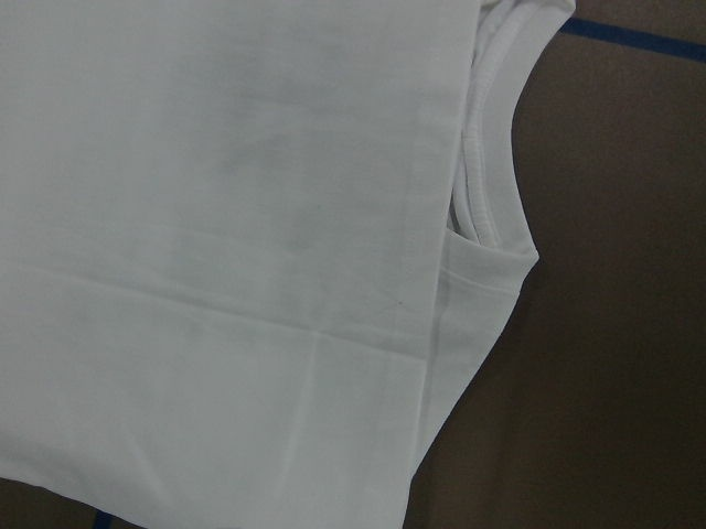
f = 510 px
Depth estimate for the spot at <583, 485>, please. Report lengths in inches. 10.5 inches
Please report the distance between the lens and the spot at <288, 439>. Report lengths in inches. 10.9 inches
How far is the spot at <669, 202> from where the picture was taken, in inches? 11.0 inches
